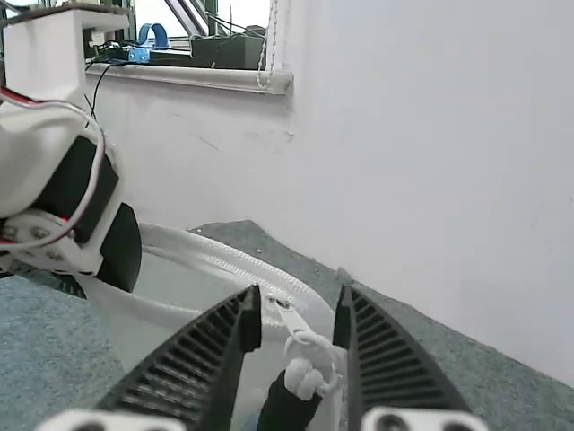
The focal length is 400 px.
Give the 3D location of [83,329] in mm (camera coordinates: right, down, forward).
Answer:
(-231, 124, 442)

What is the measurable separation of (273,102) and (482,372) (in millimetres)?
470

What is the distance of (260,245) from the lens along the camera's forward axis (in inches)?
25.82

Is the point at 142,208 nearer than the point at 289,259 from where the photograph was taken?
No

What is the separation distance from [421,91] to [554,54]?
0.13 metres

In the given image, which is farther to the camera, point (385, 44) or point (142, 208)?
point (142, 208)

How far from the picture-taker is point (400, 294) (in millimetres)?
522

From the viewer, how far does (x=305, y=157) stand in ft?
2.00

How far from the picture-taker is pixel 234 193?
0.76 metres

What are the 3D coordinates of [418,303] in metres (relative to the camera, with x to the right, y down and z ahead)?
(0.152, 0.108, 0.505)

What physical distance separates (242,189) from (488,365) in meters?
0.48

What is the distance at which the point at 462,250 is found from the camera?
45.4 centimetres

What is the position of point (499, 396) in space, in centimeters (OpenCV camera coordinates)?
(18.9, 16.8, 37.8)

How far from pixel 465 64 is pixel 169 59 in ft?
2.10

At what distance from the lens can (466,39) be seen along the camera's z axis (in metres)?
0.42

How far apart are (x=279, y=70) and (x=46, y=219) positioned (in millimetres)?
538

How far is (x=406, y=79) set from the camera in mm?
472

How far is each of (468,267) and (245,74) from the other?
439mm

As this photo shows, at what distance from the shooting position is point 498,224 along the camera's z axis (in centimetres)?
42.2

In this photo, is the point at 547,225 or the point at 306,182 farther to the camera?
the point at 306,182

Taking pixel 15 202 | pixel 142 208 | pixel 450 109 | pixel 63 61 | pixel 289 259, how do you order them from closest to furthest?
pixel 15 202, pixel 63 61, pixel 450 109, pixel 289 259, pixel 142 208

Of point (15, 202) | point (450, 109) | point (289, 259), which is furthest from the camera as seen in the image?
point (289, 259)

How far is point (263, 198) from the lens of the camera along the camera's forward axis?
70.0 cm
